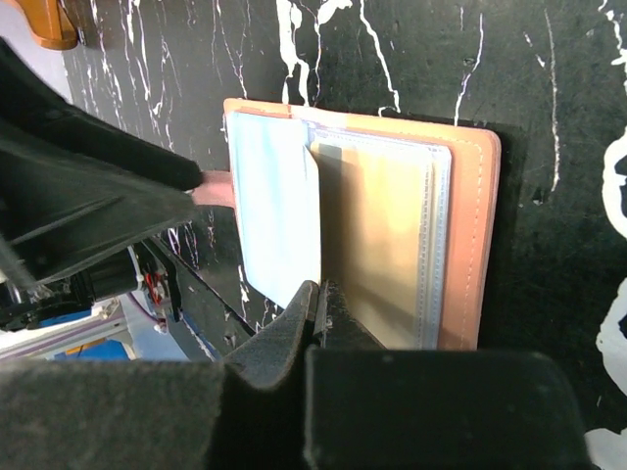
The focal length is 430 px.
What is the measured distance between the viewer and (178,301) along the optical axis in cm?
44.2

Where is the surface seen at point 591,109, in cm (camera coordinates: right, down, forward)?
(6.2, -2.8, 9.0)

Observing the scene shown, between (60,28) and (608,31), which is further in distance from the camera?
(60,28)

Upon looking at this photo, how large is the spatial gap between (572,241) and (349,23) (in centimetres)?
10.0

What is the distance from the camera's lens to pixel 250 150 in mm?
205

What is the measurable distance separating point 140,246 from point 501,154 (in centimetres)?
43.9

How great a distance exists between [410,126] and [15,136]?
16.2cm

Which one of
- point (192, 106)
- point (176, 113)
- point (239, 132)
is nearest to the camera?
point (239, 132)

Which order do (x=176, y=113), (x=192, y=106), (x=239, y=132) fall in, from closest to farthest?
(x=239, y=132)
(x=192, y=106)
(x=176, y=113)

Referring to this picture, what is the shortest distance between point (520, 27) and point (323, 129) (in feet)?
0.26

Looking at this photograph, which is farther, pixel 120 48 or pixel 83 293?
pixel 83 293

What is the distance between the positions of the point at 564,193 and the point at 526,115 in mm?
22

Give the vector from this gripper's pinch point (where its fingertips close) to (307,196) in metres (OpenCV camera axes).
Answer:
(-0.005, -0.035, 0.023)

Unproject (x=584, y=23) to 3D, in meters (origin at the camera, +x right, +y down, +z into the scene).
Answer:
(0.058, -0.045, 0.087)

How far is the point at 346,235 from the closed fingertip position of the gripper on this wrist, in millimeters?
26

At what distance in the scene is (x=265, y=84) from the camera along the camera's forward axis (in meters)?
0.20

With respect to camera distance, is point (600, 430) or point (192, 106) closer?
point (600, 430)

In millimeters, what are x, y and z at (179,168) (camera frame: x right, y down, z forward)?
(-77, -38, 252)

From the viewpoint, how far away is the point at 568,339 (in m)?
0.11

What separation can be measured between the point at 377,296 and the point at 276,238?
67mm

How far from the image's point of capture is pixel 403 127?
0.13 m

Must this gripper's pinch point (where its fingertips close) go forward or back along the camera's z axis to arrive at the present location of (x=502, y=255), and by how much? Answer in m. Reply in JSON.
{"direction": "back", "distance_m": 0.032}

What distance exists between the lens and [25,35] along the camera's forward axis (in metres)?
0.62

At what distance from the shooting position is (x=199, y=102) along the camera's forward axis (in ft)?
0.87

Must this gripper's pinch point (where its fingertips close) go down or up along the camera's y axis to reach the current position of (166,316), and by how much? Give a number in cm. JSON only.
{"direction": "down", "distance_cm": 7.5}

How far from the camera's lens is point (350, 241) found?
0.16m

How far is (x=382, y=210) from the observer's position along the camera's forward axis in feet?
0.47
